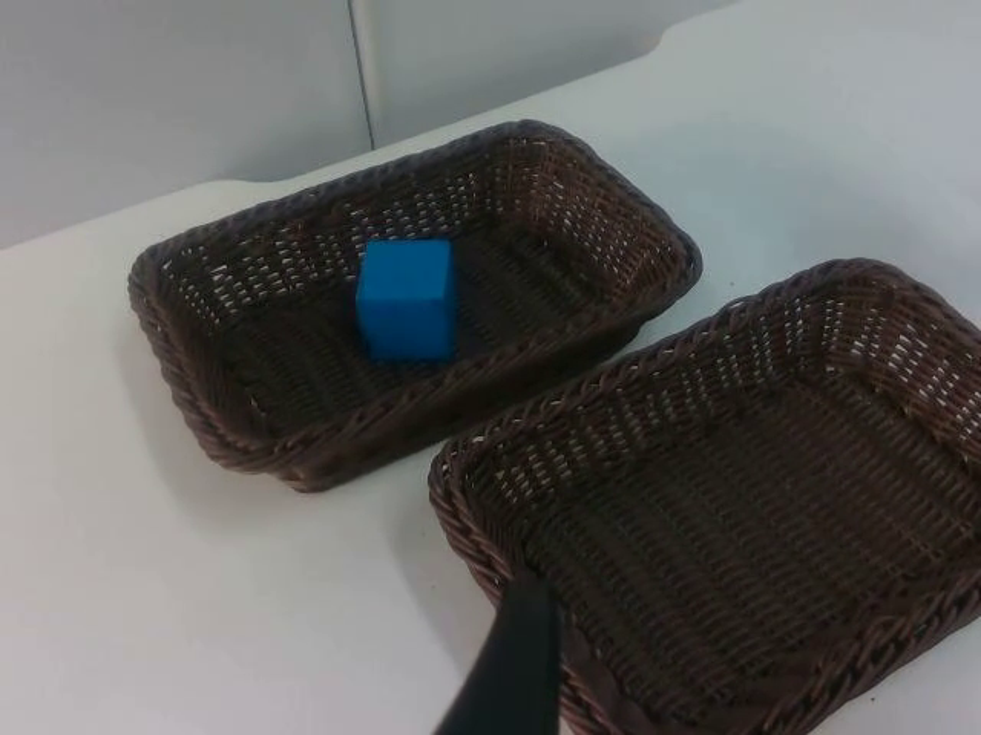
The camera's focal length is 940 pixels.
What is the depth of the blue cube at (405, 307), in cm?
54.2
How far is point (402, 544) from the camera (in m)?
0.490
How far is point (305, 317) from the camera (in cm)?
58.4
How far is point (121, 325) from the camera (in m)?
0.607
